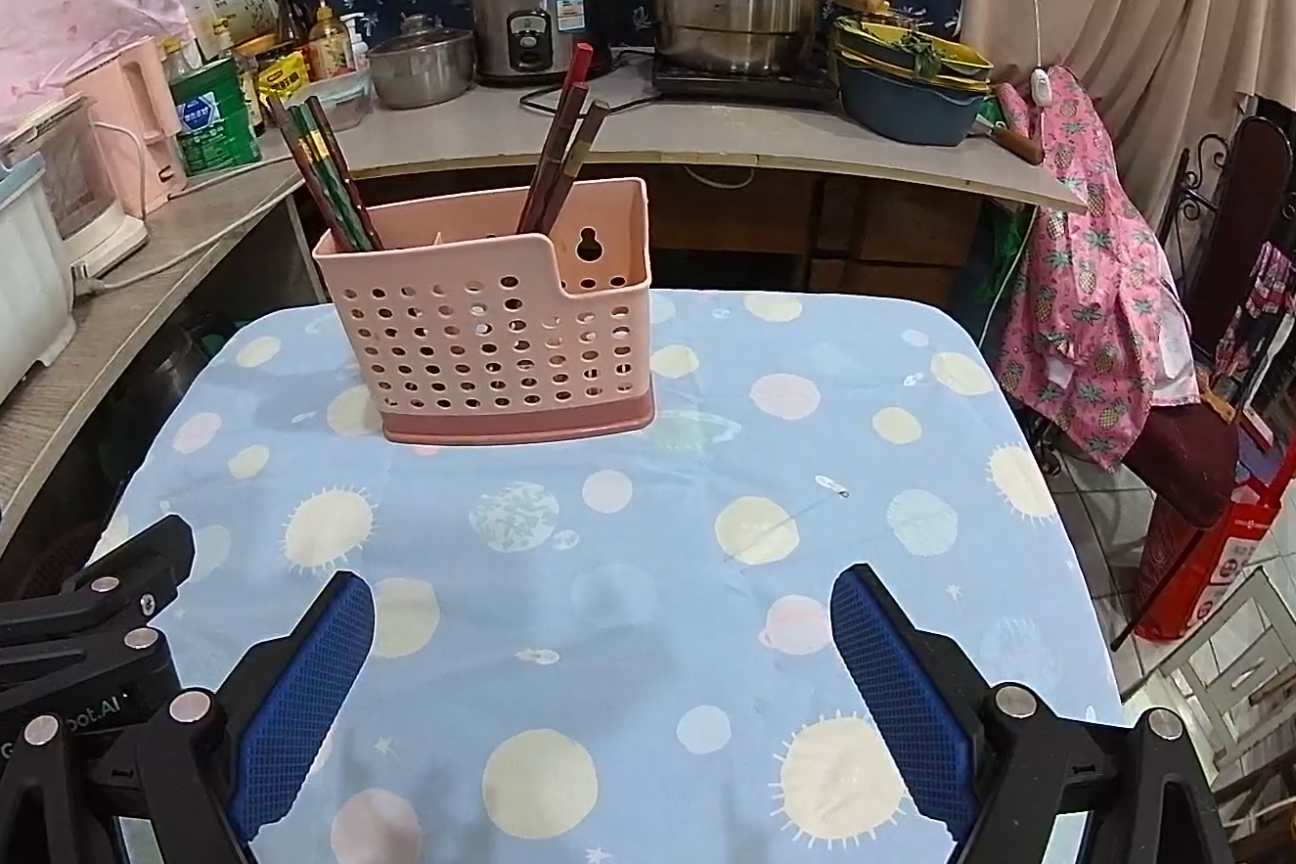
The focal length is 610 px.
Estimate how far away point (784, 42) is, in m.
0.75
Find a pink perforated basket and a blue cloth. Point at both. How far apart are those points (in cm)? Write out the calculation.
Pink perforated basket: at (483, 333), depth ≈ 33.2 cm
Blue cloth: at (603, 787), depth ≈ 23.3 cm
Difference across the image ≈ 22.1 cm
Depth difference = 33.2 − 23.3 = 9.9 cm
Total distance = √(difference across the image² + depth difference²) = √(22.1² + 9.9²) = 24.2 cm
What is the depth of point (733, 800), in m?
0.22
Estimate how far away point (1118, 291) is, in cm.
68.1
